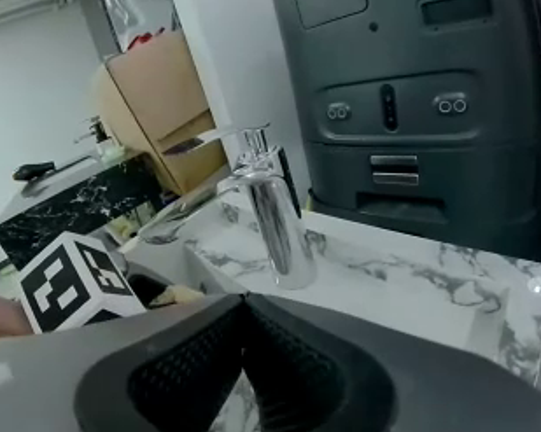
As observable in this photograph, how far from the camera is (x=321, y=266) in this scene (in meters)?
0.297

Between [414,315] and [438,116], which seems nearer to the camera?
[414,315]

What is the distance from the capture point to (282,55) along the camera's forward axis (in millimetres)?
764

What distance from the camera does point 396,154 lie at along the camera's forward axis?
1.666ft

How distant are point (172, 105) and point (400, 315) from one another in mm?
719

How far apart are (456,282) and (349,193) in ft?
1.541

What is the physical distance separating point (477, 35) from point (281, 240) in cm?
43.7

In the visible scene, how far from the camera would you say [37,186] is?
0.942 meters

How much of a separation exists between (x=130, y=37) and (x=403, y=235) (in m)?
1.576

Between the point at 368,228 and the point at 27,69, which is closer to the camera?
the point at 368,228

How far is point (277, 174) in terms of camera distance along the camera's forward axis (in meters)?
0.218

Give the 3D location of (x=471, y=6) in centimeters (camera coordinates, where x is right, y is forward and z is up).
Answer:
(32.2, 27.6, 30.5)

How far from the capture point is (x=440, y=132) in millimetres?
426

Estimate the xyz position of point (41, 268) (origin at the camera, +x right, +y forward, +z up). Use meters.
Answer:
(-0.169, 0.158, -0.046)

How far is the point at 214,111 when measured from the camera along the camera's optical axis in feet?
2.398

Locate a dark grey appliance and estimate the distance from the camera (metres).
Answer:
(428,14), 0.322 metres

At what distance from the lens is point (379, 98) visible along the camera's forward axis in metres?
0.466
